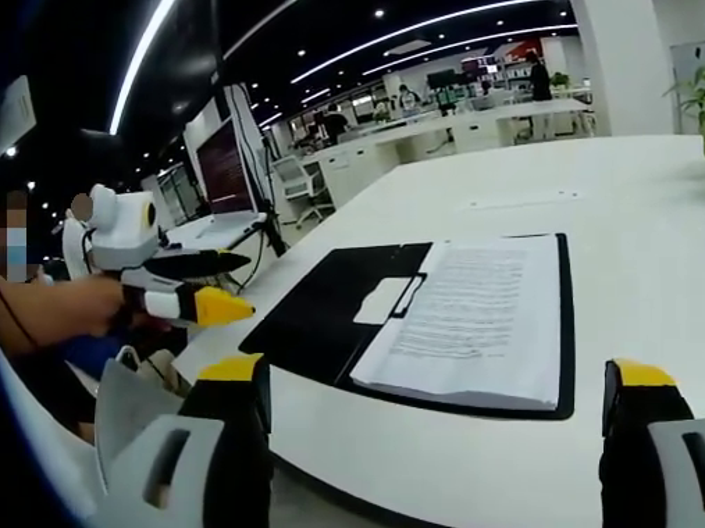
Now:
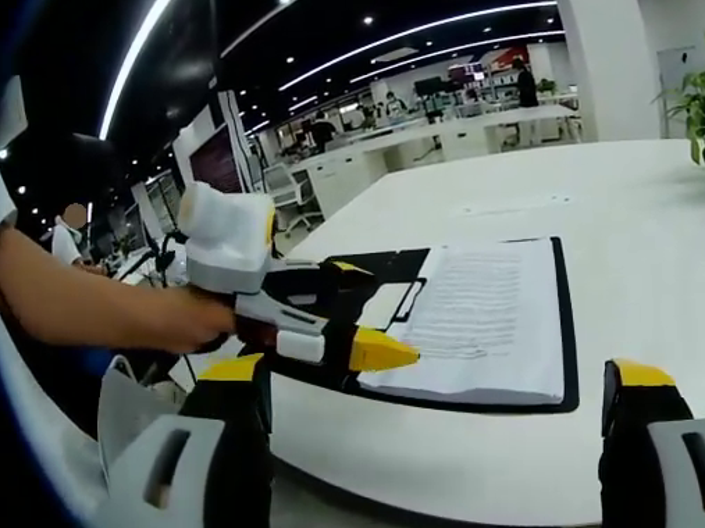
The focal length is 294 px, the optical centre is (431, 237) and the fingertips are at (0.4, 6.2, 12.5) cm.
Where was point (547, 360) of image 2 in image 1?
[543, 363]
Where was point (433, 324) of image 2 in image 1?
[429, 321]
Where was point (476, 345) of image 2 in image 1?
[471, 344]
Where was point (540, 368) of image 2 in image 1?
[535, 372]
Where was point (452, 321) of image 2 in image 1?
[449, 319]
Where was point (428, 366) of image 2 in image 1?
[422, 365]
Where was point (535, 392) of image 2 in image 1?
[528, 397]
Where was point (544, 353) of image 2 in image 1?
[541, 355]
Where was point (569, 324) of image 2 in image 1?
[569, 325]
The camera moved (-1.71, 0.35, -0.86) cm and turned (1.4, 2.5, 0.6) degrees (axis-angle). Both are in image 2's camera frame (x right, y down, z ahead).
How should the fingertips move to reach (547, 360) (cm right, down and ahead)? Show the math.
Match in image 1: (543, 363)
Lens distortion: noticeable, but triangulation still works here
Without the rotation = (543, 363) rotated by (-1.4, -2.5, -0.6) degrees = (531, 368)
Parallax in x = 531 - 547 = -16 px
Pixels from centre = 531 - 431 = 100 px
Depth = (focal length · move right - pixels from centre · move ahead) / parallax = (294 · (-1.71) - 100 · (-0.86)) / (-16) = (-502.74 - (-86)) / (-16) = -416.74 / (-16) = 26.0 cm
Right of the camera ≈ 11.6 cm
Down from the camera ≈ 12.4 cm
Offset = (right, down, depth) - fingertips = (11.6, 12.4, 26.0) - (0.4, 6.2, 12.5) = (11.2, 6.2, 13.5) cm
Would closing now pinch that exact spot? no
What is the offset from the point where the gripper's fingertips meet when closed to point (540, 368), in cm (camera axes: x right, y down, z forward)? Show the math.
Match in image 1: (535, 372)
Lens distortion: noticeable, but triangulation still works here
Without the rotation = (535, 372) rotated by (-1.4, -2.5, -0.6) degrees = (523, 378)
Parallax in x = 523 - 540 = -17 px
Pixels from centre = 523 - 431 = 92 px
Depth = (focal length · move right - pixels from centre · move ahead) / parallax = (294 · (-1.71) - 92 · (-0.86)) / (-17) = (-502.74 - (-79.12)) / (-17) = -423.62 / (-17) = 24.9 cm
Right of the camera ≈ 10.5 cm
Down from the camera ≈ 12.6 cm
Offset = (right, down, depth) - fingertips = (10.5, 12.6, 24.9) - (0.4, 6.2, 12.5) = (10.1, 6.4, 12.4) cm
Would closing now pinch that exact spot? no
